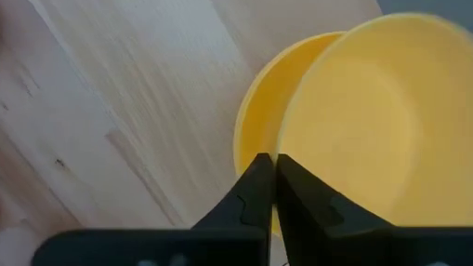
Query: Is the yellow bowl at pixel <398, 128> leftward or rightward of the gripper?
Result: right
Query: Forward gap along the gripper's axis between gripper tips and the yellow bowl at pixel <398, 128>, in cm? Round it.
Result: about 4 cm
